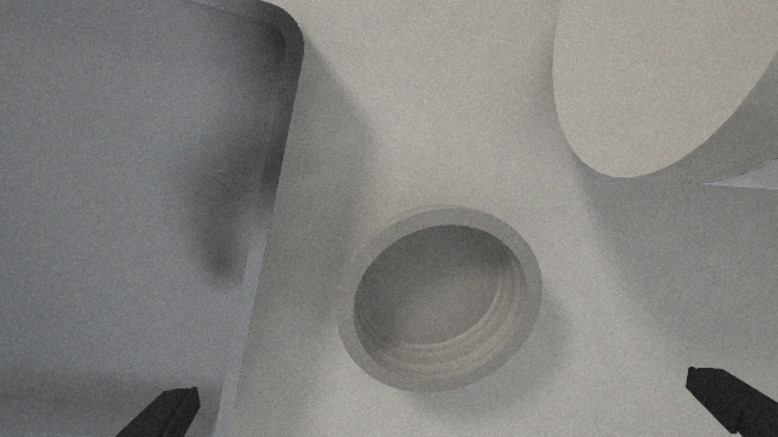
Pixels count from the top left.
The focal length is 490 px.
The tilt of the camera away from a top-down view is 23 deg.
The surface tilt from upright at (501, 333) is 13 deg.
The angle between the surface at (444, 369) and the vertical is 11 deg.
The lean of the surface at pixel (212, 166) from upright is 90 deg.
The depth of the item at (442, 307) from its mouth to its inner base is 0.011 m.
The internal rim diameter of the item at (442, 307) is 0.044 m.
